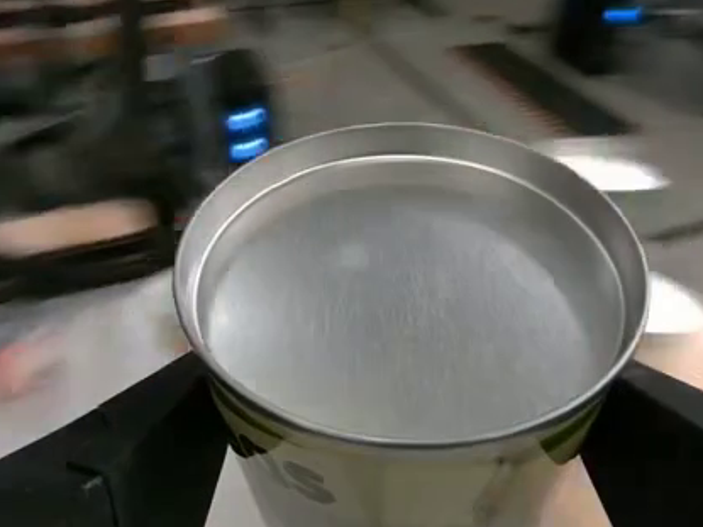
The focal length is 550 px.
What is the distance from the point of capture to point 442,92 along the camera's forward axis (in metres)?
2.894

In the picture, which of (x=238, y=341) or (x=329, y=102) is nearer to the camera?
(x=238, y=341)

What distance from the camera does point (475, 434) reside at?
73mm

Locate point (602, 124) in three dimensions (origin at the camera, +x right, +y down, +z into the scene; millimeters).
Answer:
(1222, -675, 2661)

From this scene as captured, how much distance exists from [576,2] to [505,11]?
99.5cm

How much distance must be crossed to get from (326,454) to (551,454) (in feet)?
0.107

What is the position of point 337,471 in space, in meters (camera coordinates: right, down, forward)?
(-0.002, 0.028, 0.072)

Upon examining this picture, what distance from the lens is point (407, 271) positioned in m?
0.095

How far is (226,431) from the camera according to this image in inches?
3.71

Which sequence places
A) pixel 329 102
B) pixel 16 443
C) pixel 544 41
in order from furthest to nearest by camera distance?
1. pixel 544 41
2. pixel 329 102
3. pixel 16 443

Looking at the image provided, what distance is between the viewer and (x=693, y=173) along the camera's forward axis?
2.320 meters

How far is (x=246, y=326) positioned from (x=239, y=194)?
3.0 cm

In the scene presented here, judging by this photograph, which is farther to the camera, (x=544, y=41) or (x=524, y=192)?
(x=544, y=41)

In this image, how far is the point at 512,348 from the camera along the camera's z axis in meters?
0.083

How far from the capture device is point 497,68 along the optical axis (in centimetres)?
318.0

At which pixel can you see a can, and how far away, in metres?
(412, 319), 0.088 metres

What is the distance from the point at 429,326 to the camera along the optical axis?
3.42 inches

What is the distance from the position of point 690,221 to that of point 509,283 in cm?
235.3
